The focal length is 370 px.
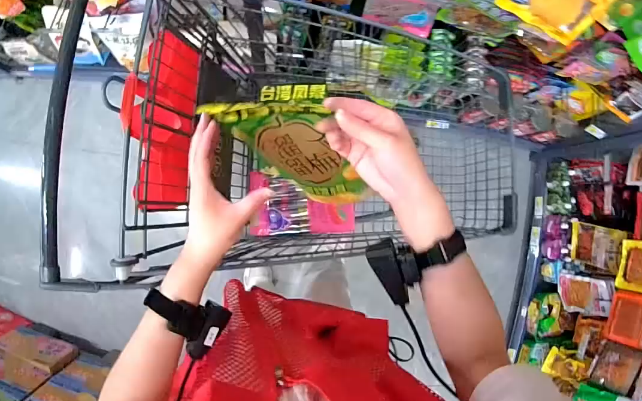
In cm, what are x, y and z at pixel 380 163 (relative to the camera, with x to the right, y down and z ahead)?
(5.7, -3.5, 34.9)

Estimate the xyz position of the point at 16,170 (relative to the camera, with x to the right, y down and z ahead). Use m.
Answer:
(-1.491, -0.135, 1.347)

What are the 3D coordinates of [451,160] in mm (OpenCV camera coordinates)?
(345, -104, 932)

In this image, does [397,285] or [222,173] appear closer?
[397,285]

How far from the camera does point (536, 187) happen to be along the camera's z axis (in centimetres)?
143.6

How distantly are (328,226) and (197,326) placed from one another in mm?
555

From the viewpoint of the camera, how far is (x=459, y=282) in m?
0.355

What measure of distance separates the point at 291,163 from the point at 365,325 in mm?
255

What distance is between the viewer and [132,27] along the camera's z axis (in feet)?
2.889

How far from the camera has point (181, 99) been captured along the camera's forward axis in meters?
0.561

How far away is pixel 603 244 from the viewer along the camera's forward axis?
1086mm

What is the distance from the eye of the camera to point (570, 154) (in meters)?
1.320

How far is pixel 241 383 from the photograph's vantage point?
1.062ft

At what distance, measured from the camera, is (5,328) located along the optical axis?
1042mm

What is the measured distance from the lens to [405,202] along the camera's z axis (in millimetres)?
356

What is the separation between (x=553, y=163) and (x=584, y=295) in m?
0.574

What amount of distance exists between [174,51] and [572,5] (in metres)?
0.696

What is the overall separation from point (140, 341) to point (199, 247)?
12.0 centimetres

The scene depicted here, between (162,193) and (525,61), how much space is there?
1115 millimetres
